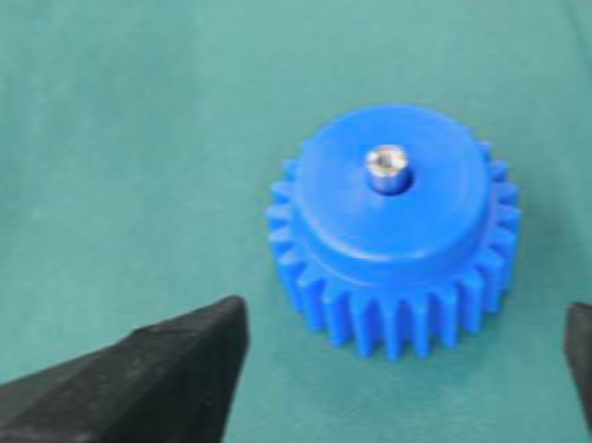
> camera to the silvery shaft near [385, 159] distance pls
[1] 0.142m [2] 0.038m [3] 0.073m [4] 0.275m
[4] 0.275m
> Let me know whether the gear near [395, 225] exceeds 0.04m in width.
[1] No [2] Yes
[2] Yes
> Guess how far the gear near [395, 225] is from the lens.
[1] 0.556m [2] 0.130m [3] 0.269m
[3] 0.269m
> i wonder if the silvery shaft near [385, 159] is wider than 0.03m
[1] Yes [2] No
[2] No
